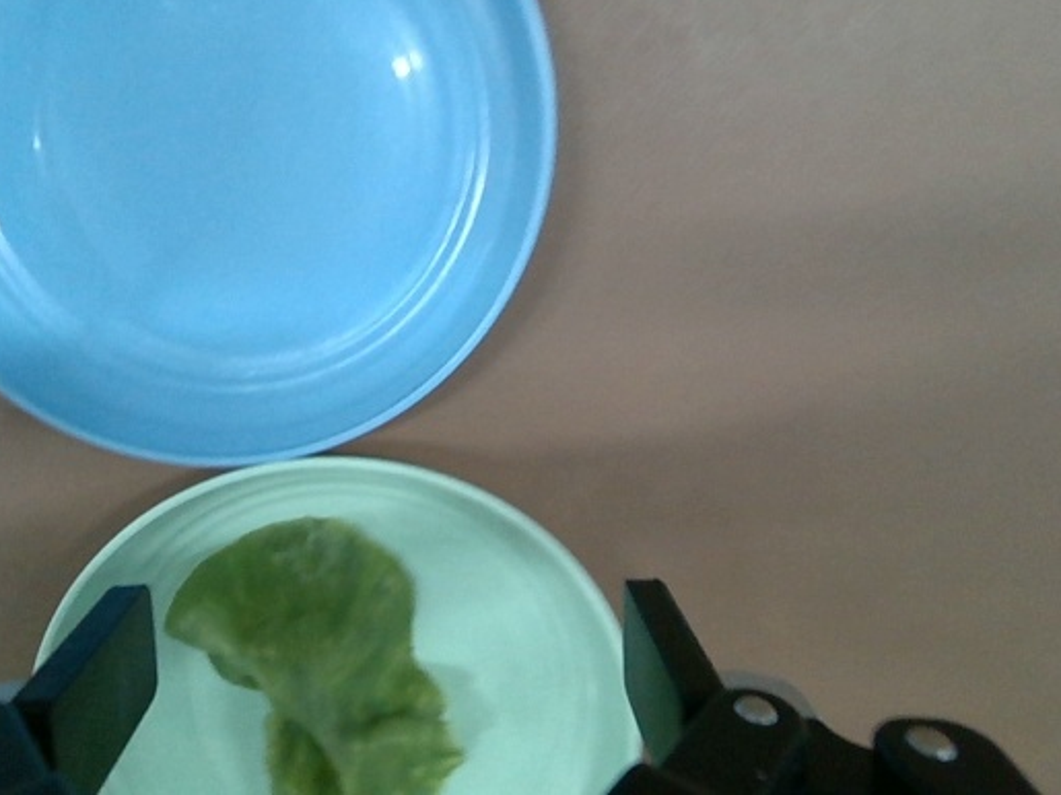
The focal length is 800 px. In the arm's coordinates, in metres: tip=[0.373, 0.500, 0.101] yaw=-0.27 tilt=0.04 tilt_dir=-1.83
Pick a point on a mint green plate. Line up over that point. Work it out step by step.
Mint green plate: pixel (542, 633)
Where the gripper would land: (405, 465)
Offset right in the picture ≈ 0.045 m
Offset up in the picture ≈ -0.069 m
Picture right, in the arm's axes = (cos(yaw), sin(yaw)) = (cos(-0.27), sin(-0.27)) = (0.964, -0.267)
Picture up, in the arm's axes = (-sin(yaw), cos(yaw)) = (0.267, 0.964)
Move = offset right × picture right + offset up × picture up = 0.045 × (0.964, -0.267) + (-0.069) × (0.267, 0.964) = (0.025, -0.079) m
Goal = tip + move = (0.373, 0.500) + (0.025, -0.079) = (0.398, 0.421) m
Distance to move = √(0.025² + (-0.079)²) = 0.083 m
Lined up before the move (within 0.02 m)? 0.083 ≥ 0.02, so no
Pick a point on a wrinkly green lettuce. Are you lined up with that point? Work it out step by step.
Wrinkly green lettuce: pixel (326, 651)
Where the gripper would land: (405, 465)
Offset right in the picture ≈ -0.025 m
Offset up in the picture ≈ -0.059 m
Picture right, in the arm's axes = (cos(yaw), sin(yaw)) = (cos(-0.27), sin(-0.27)) = (0.964, -0.267)
Picture up, in the arm's axes = (-sin(yaw), cos(yaw)) = (0.267, 0.964)
Move = offset right × picture right + offset up × picture up = -0.025 × (0.964, -0.267) + (-0.059) × (0.267, 0.964) = (-0.040, -0.050) m
Goal = tip + move = (0.373, 0.500) + (-0.040, -0.050) = (0.333, 0.450) m
Distance to move = √((-0.040)² + (-0.050)²) = 0.064 m
Lined up (within 0.02 m)? 0.064 ≥ 0.02, so no
